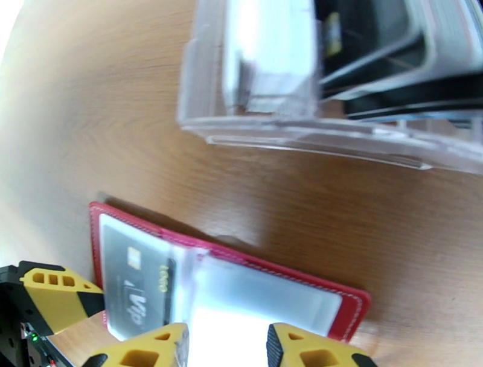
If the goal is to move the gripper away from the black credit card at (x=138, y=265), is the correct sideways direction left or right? right
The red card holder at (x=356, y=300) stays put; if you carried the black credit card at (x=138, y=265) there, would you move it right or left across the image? right
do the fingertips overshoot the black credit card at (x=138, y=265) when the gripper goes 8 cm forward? yep
